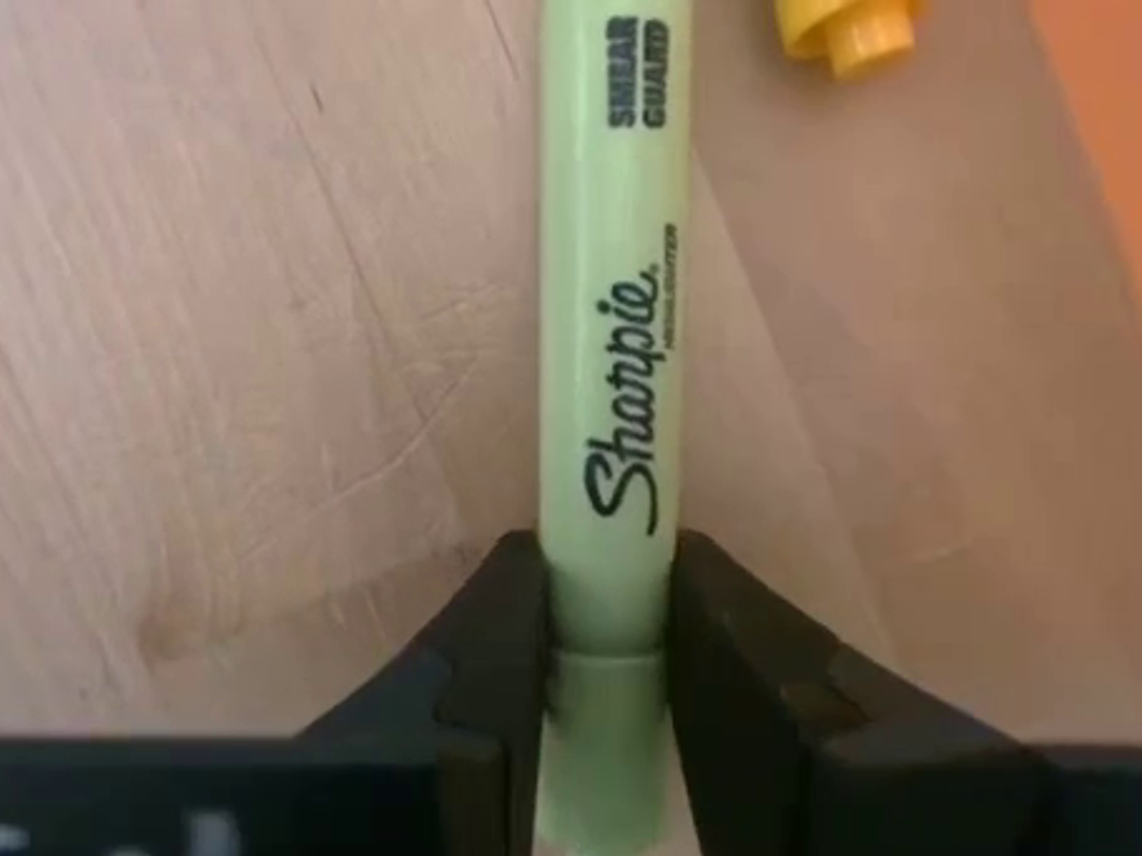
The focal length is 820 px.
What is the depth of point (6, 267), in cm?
10.6
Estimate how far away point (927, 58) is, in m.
0.107
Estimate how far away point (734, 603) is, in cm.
8.3
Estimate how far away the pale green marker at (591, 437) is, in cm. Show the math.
Physical size ~ 1.6 cm
Edge pixels: (540, 437), (678, 438)
Size in pixels = sqrt((678 - 540)**2 + (438 - 437)**2) = 138 px
Depth = focal length * physical size / size in pixels = 820 * 1.6 / 138 = 9.5 cm
